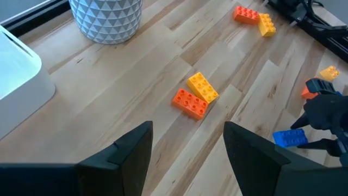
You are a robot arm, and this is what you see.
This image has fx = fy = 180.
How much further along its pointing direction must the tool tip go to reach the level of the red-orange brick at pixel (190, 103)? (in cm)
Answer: 21.3
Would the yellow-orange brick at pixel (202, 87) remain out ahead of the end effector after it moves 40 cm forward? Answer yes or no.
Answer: no
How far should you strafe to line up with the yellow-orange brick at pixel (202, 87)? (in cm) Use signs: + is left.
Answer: -4.3
